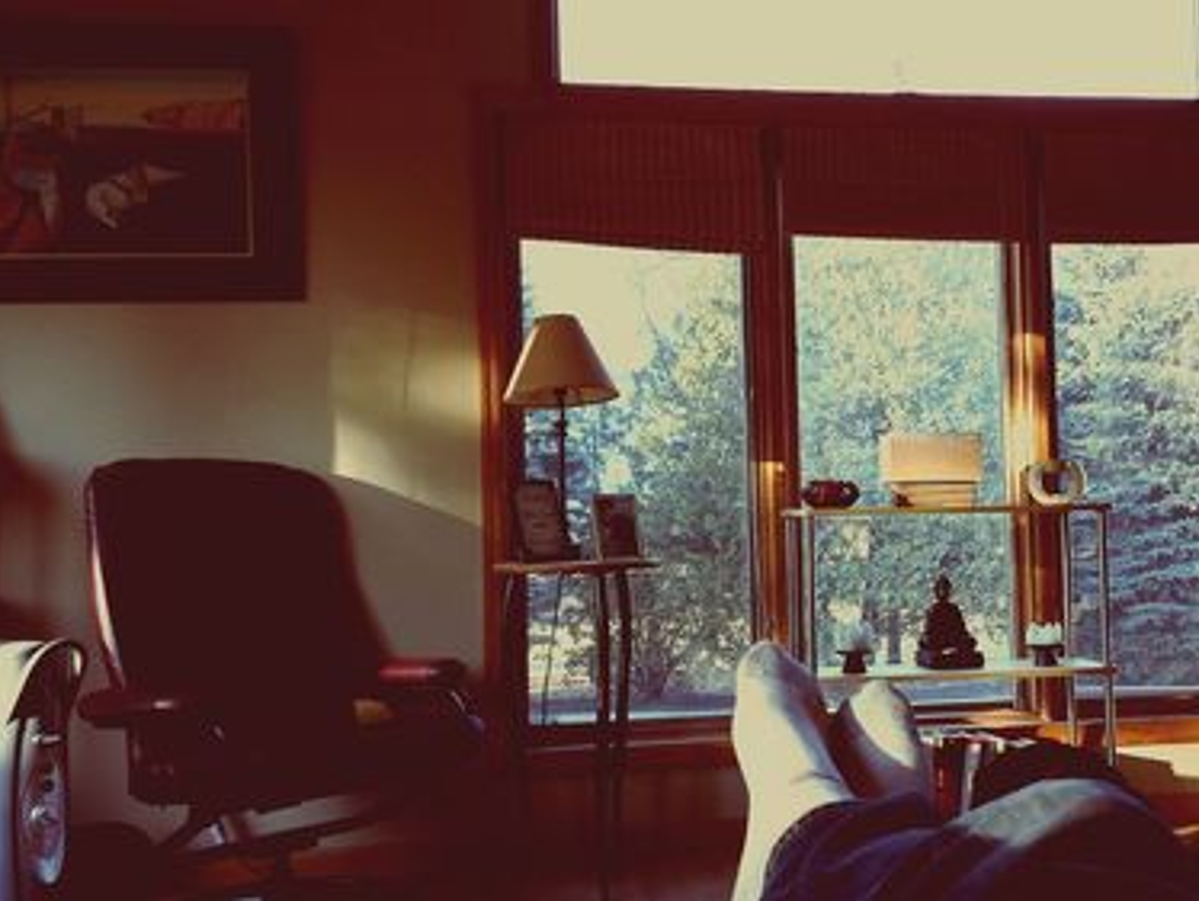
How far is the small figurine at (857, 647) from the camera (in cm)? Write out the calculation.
Edges: (865, 620), (847, 675)
True size ≈ 16.4 cm
Size in pixels = √((865 - 847)² + (675 - 620)²) = 58 px
Focal length ≈ 1450 px
Distance = focal length · true size / size in pixels = 1450 · 16.4 / 58 = 410.0 cm
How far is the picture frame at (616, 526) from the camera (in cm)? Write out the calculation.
Edges: (616, 493), (616, 558)
True size ≈ 17.3 cm
Size in pixels = 558 - 493 = 65 px
Distance = focal length · true size / size in pixels = 1450 · 17.3 / 65 = 385.9 cm
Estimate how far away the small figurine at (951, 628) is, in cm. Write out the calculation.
Edges: (938, 574), (979, 668)
True size ≈ 29.2 cm
Size in pixels = √((979 - 938)² + (668 - 574)²) = 103 px
Distance = focal length · true size / size in pixels = 1450 · 29.2 / 103 = 411.1 cm
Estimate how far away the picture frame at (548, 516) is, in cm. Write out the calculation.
Edges: (546, 479), (546, 562)
True size ≈ 21.8 cm
Size in pixels = 562 - 479 = 83 px
Distance = focal length · true size / size in pixels = 1450 · 21.8 / 83 = 380.8 cm
